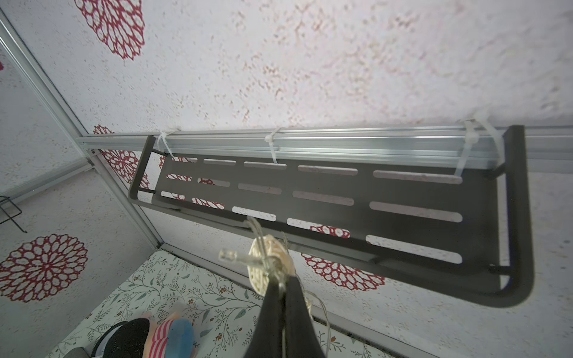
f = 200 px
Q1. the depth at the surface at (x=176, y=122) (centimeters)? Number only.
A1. 38.6

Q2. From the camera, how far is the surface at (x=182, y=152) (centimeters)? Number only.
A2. 37.0

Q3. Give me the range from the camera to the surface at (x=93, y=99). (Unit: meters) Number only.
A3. 0.485

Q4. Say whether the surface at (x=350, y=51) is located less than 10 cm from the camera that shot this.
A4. no

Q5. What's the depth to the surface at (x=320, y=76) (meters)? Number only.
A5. 0.226

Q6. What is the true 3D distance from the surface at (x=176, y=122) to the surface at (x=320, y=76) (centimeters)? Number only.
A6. 29.5

